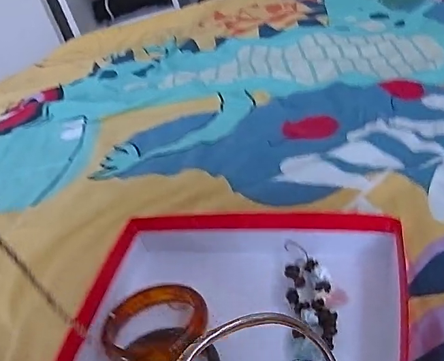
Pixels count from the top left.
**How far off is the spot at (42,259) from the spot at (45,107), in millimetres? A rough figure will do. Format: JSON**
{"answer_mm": 448}

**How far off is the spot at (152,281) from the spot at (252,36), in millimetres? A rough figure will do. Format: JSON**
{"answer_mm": 585}

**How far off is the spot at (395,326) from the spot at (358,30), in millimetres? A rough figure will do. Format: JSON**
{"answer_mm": 605}

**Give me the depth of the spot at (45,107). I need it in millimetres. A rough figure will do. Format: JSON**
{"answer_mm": 731}

